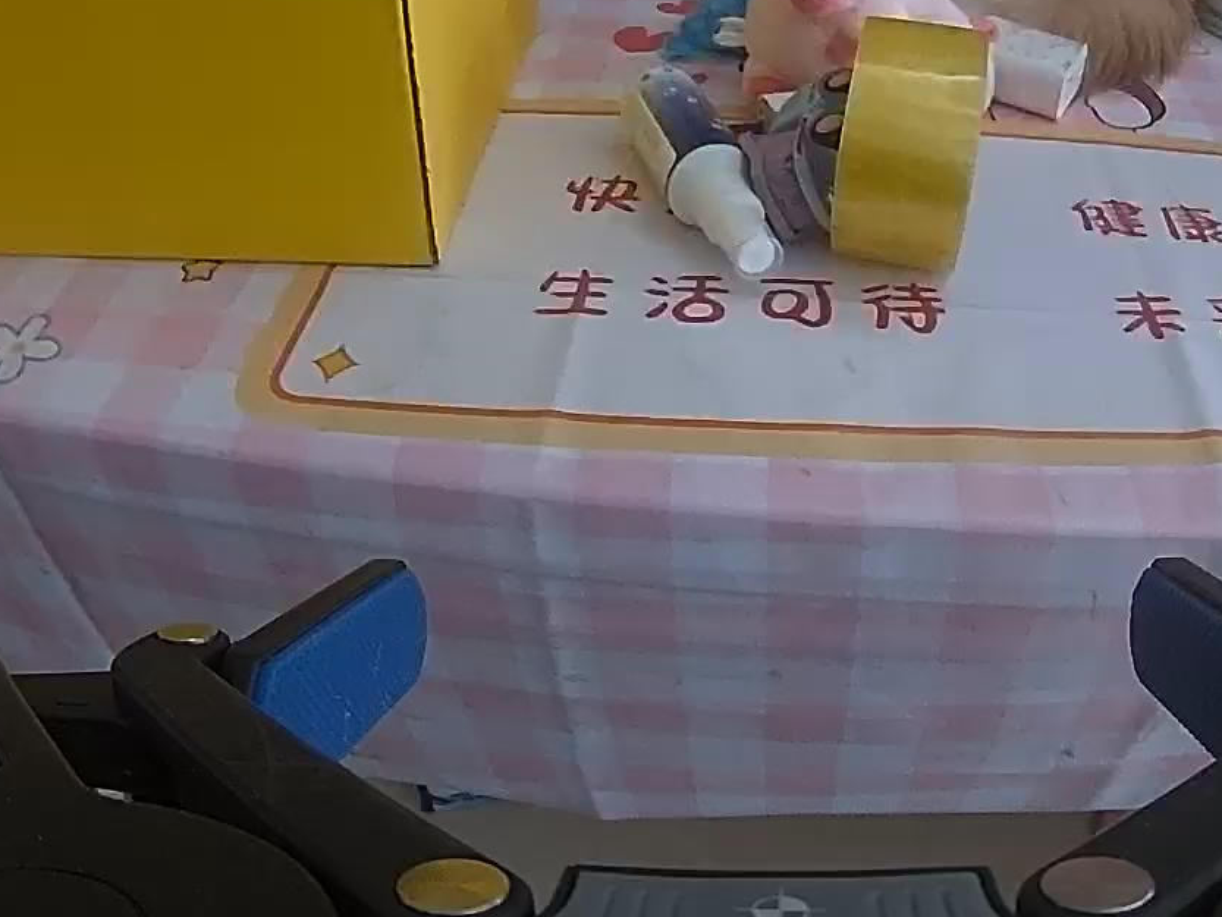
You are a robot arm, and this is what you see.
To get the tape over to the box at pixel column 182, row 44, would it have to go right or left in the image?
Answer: Left
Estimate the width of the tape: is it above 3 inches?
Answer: No
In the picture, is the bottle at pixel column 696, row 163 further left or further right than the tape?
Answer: Left
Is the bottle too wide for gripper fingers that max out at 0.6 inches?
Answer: Yes
